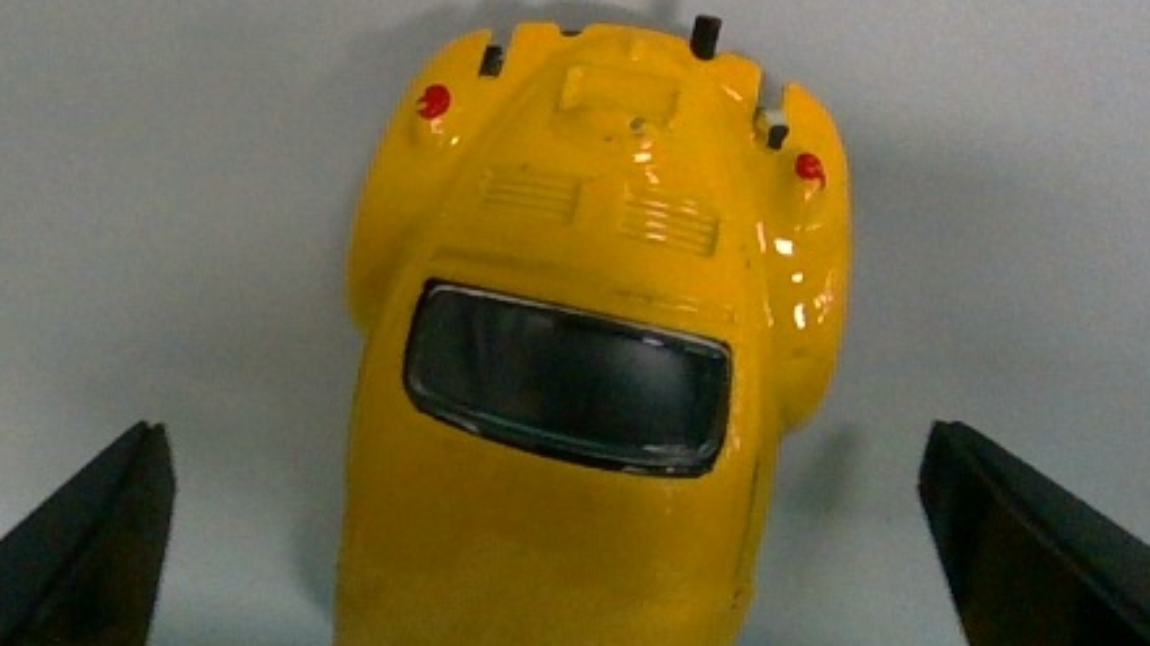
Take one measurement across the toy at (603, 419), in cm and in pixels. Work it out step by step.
Actual size ~ 3.9 cm
Edge pixels: (357, 408), (793, 428)
Size in the image = sqrt((793 - 357)**2 + (428 - 408)**2) = 436 px
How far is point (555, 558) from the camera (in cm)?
8.7
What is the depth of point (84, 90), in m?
0.121
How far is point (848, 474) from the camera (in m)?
0.120
